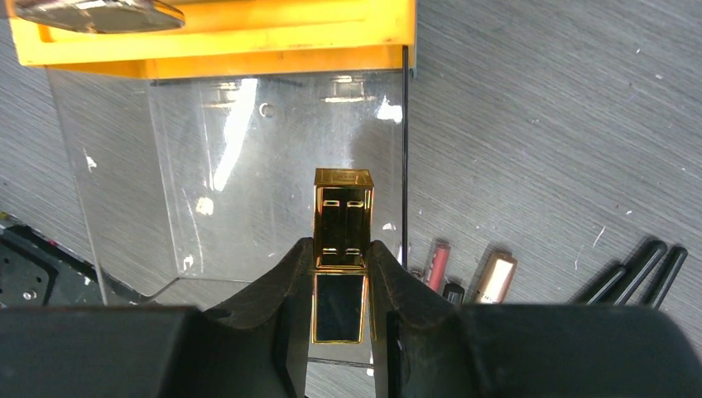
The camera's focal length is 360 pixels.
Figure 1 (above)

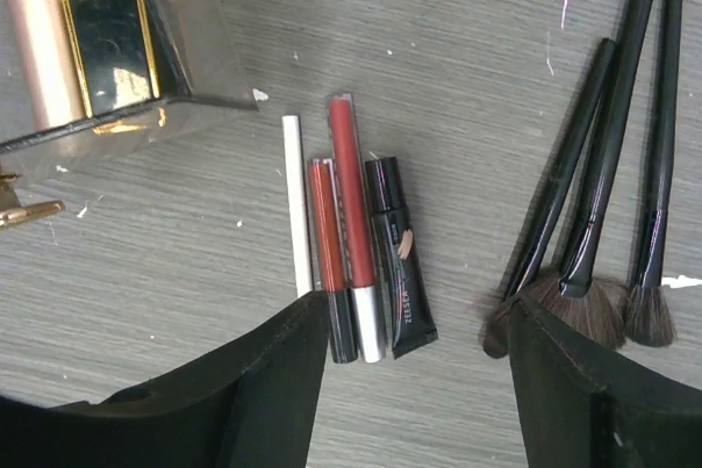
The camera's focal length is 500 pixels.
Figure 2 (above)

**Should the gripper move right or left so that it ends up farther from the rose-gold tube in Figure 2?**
right

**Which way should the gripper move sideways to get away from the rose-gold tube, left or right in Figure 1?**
left

